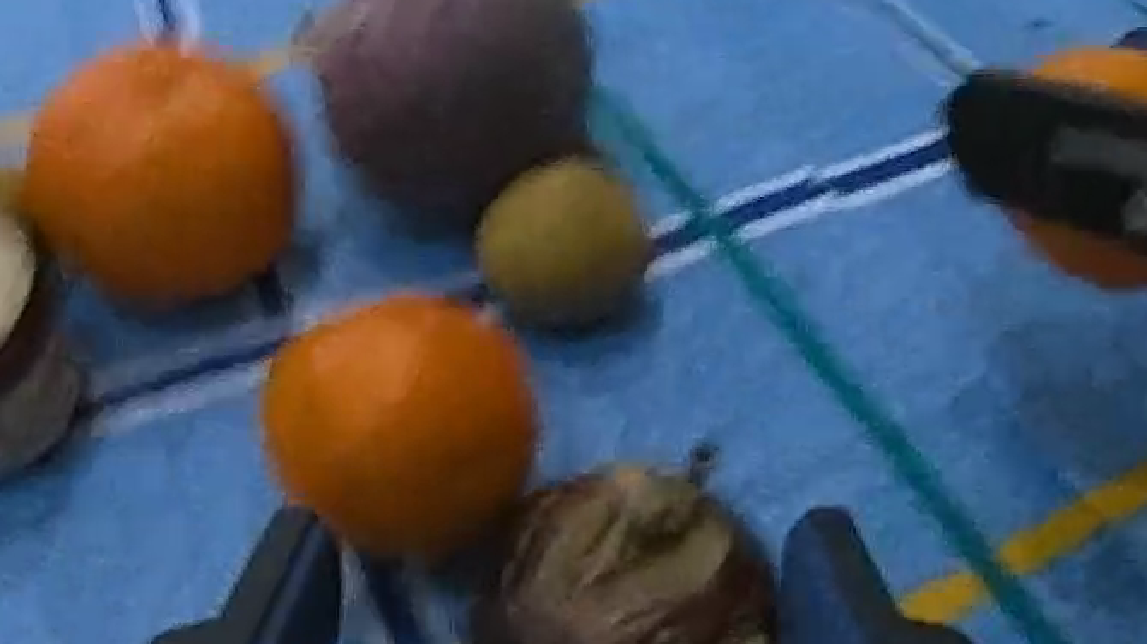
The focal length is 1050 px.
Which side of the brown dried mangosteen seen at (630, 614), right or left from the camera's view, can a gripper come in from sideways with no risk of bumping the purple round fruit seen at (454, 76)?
Right.
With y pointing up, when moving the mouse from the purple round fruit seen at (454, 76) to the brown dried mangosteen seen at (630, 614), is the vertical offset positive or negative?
Negative.
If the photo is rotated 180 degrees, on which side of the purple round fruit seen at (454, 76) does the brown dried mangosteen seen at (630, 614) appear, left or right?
Left.
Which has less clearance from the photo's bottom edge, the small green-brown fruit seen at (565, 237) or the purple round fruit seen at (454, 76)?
The small green-brown fruit.
